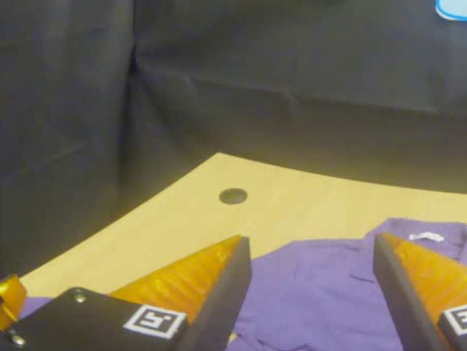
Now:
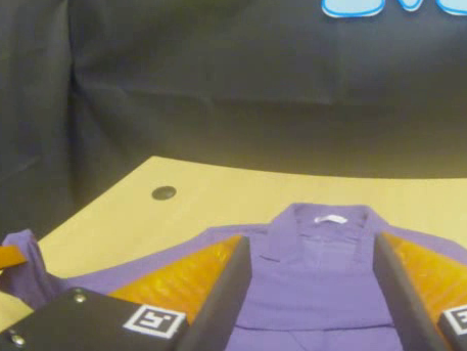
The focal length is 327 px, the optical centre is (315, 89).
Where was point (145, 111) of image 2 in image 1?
[215, 103]
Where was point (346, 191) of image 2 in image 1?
[435, 206]
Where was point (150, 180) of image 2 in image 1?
[216, 180]
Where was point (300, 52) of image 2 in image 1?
[407, 54]
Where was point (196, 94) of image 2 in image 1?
[279, 90]
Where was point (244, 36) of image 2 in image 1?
[344, 31]
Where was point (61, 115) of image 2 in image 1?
[116, 100]
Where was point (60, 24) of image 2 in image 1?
[124, 3]
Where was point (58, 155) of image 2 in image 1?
[107, 142]
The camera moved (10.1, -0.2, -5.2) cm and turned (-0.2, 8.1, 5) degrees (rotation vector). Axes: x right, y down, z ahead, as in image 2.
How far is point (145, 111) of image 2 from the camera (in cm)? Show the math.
In image 1: (215, 103)
Lens distortion: too large to triangulate
Depth ≈ 75.8 cm
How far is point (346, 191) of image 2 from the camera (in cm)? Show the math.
In image 1: (435, 206)
Lens distortion: too large to triangulate
Depth ≈ 58.7 cm
